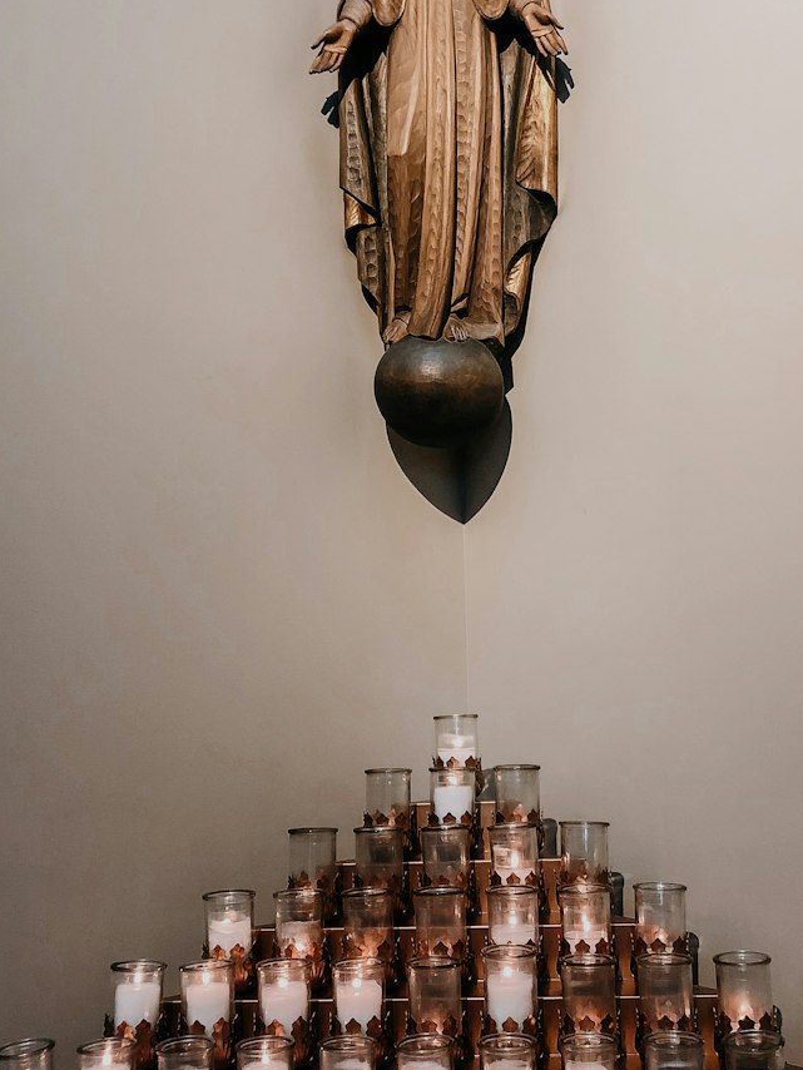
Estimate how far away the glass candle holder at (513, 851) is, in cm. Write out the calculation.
Edge pixels: (513, 823), (513, 884)
Real size ≈ 11.0 cm
Size in the image = 884 - 823 = 61 px
Focal length ≈ 1420 px
Depth = focal length × real size / size in the image = 1420 × 11.0 / 61 = 256.1 cm
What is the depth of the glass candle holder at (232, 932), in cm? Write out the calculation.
Edge pixels: (241, 888), (239, 989)
Real size ≈ 17.5 cm
Size in the image = √((241 - 239)² + (989 - 888)²) = 101 px
Depth = focal length × real size / size in the image = 1420 × 17.5 / 101 = 246.0 cm
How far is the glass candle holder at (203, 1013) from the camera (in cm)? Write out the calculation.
Edge pixels: (221, 960), (224, 1068)
Real size ≈ 17.2 cm
Size in the image = √((224 - 221)² + (1068 - 960)²) = 108 px
Depth = focal length × real size / size in the image = 1420 × 17.2 / 108 = 226.1 cm
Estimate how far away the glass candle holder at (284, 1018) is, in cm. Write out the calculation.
Edge pixels: (293, 958), (297, 1066)
Real size ≈ 16.9 cm
Size in the image = √((297 - 293)² + (1066 - 958)²) = 108 px
Depth = focal length × real size / size in the image = 1420 × 16.9 / 108 = 222.2 cm
